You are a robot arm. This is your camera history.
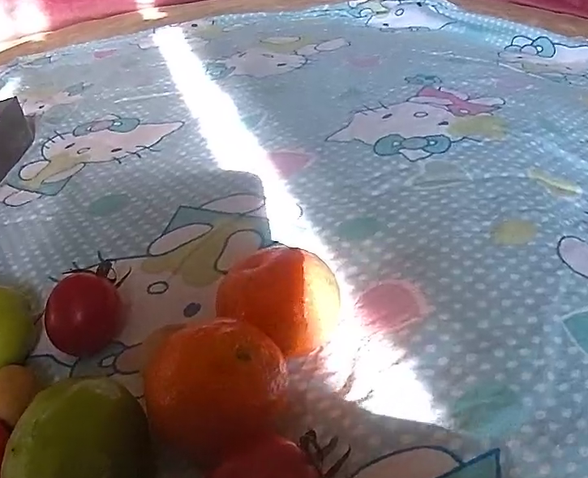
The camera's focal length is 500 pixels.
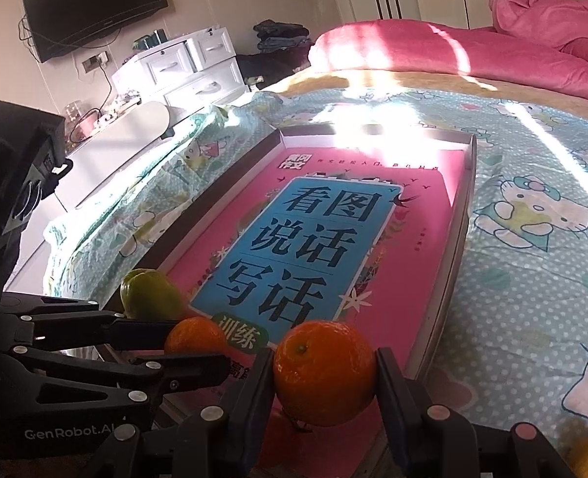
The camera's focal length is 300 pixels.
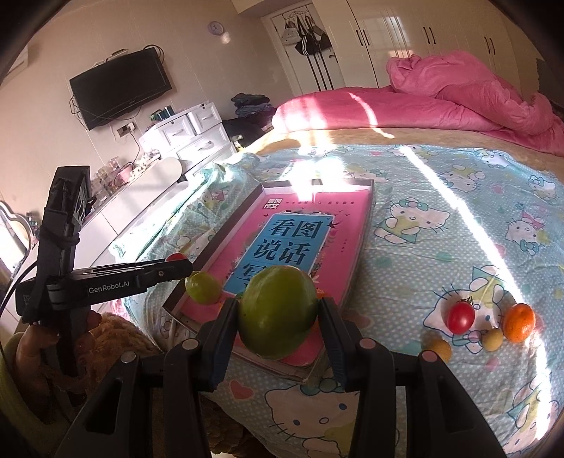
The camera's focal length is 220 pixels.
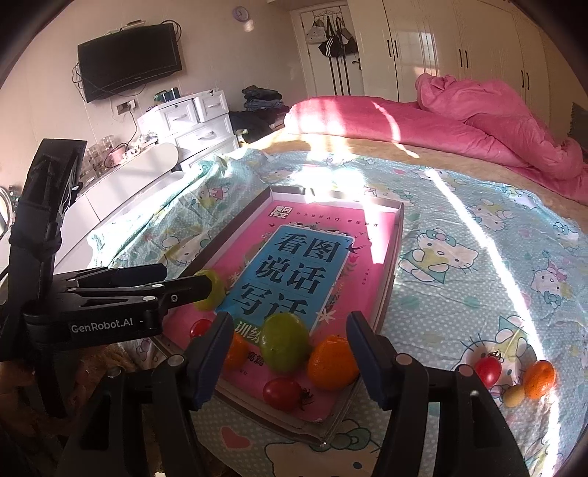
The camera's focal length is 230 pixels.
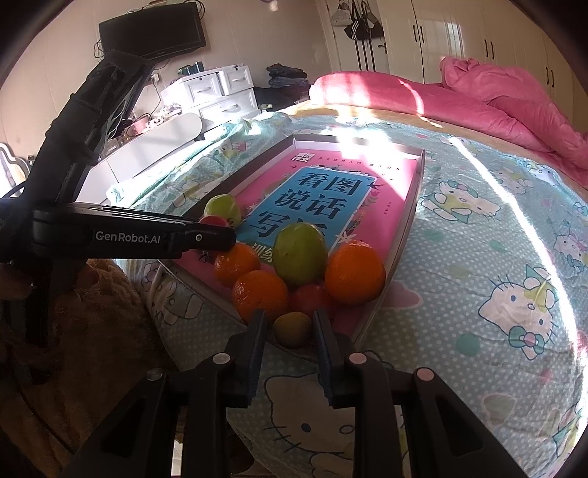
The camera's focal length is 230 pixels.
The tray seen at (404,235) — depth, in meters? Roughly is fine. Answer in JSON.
{"value_m": 0.16}
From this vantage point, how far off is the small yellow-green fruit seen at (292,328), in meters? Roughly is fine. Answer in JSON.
{"value_m": 0.12}
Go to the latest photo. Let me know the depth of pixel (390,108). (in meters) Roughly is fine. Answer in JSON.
{"value_m": 0.57}
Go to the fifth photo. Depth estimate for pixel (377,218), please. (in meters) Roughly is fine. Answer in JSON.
{"value_m": 0.21}
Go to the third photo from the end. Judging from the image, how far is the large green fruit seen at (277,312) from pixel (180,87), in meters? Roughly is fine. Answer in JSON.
{"value_m": 2.09}
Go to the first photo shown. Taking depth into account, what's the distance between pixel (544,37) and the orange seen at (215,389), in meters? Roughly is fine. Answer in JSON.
{"value_m": 0.47}
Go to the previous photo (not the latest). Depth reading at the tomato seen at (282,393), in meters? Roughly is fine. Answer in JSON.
{"value_m": 0.15}
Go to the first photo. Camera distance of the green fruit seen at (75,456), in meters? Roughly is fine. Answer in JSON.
{"value_m": 0.11}
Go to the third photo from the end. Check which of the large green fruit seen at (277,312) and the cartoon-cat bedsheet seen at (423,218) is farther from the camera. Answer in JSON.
{"value": "cartoon-cat bedsheet"}
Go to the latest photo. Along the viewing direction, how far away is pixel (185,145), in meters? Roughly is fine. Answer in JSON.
{"value_m": 1.07}
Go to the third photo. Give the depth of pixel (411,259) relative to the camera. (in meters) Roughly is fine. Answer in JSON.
{"value_m": 0.23}
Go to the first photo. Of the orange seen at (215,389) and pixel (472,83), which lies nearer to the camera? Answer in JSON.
{"value": "orange seen at (215,389)"}
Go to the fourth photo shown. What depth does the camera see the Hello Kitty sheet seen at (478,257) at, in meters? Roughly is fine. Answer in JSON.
{"value_m": 0.23}
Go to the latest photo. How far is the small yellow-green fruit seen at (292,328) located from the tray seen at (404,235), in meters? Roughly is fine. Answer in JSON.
{"value_m": 0.11}
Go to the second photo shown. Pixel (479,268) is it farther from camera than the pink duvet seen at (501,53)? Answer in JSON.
{"value": false}
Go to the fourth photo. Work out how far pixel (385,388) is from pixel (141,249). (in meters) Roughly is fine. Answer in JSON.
{"value_m": 0.43}
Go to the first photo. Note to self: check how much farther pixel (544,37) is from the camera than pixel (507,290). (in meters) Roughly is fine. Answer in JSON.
{"value_m": 0.25}
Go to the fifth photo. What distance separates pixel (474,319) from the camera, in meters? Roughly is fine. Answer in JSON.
{"value_m": 0.13}
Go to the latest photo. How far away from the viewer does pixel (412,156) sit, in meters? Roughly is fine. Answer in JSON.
{"value_m": 0.26}
